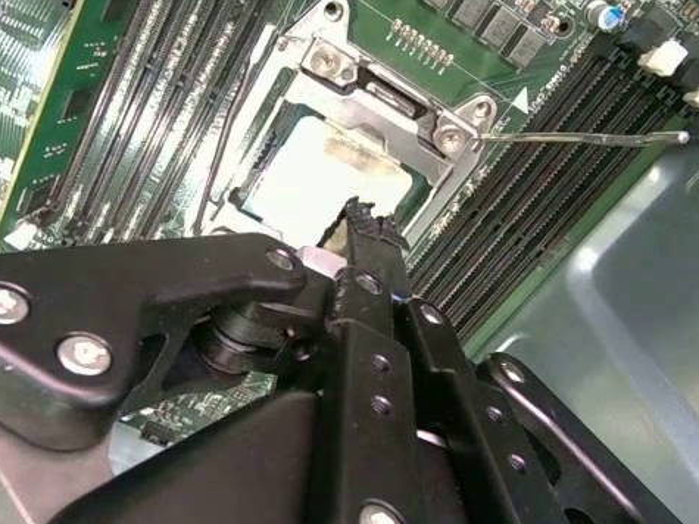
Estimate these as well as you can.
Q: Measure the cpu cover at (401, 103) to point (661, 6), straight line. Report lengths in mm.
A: 79 mm.
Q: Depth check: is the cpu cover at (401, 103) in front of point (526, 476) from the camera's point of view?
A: No.
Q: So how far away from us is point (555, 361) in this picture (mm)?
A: 205 mm.
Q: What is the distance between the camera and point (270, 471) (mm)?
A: 70 mm.
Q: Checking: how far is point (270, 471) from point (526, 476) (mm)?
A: 37 mm.
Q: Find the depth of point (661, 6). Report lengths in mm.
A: 175 mm.
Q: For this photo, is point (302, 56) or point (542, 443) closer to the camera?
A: Point (542, 443).
